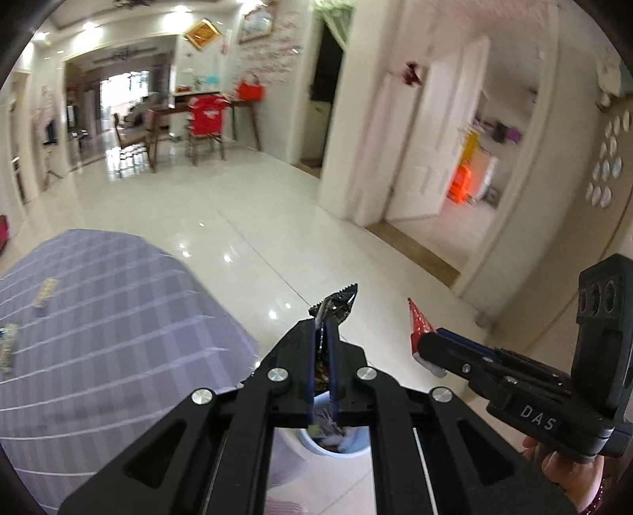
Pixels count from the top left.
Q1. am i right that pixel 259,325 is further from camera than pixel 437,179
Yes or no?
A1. No

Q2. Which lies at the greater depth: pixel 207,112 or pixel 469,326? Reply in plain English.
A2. Probably pixel 207,112.

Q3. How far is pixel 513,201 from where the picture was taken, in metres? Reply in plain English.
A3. 0.900 m or so.

